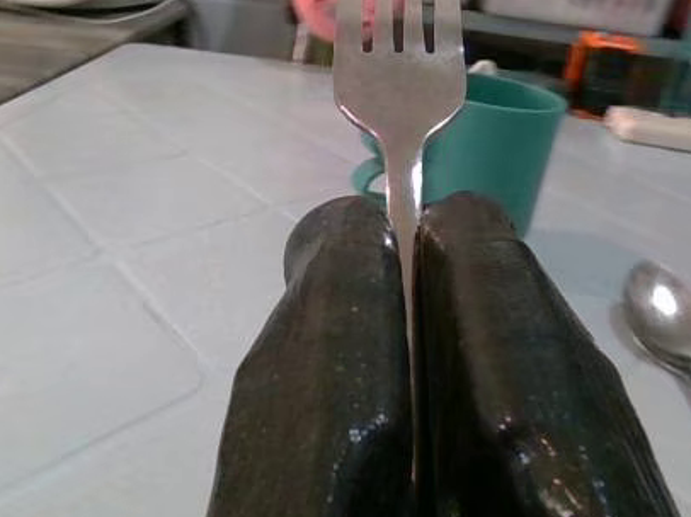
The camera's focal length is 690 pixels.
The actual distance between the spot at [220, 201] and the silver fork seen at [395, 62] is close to 0.302 m.
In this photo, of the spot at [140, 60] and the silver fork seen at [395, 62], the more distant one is the spot at [140, 60].
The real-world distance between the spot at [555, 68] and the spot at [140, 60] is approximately 0.481 m.
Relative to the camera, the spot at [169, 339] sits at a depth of 0.282 m.
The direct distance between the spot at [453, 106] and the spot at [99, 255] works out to 0.260 m.
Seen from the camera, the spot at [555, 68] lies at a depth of 0.804 m.
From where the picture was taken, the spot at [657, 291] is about 0.322 m away.
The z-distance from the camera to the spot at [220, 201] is 0.411 m.
